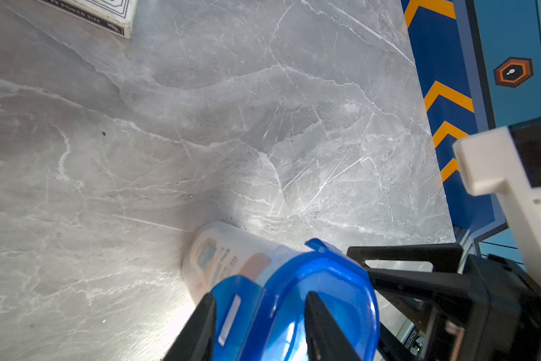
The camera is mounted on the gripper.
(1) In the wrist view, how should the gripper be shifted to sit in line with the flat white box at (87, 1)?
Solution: left: 12.7 cm and up: 12.1 cm
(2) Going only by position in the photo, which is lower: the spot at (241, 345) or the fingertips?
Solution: the spot at (241, 345)
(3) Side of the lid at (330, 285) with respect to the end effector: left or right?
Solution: right
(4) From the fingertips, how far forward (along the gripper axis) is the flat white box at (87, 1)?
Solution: approx. 13.7 cm
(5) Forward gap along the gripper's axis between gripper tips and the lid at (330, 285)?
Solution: approx. 1.0 cm
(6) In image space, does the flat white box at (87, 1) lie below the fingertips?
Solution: no
